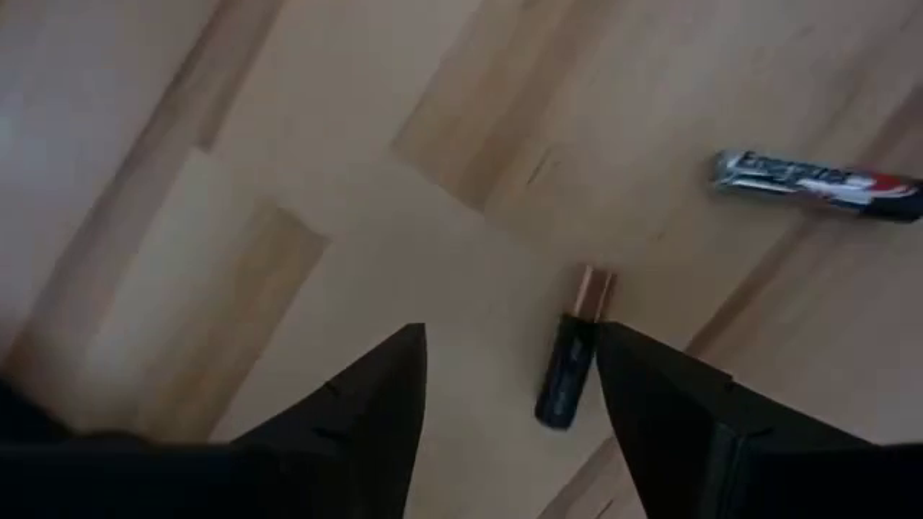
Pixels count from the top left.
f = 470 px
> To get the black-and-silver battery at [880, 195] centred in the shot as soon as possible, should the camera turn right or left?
Right.
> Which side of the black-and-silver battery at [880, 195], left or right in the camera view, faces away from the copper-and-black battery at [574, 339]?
Right.
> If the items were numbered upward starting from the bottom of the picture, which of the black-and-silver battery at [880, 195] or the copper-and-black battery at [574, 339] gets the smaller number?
The copper-and-black battery.
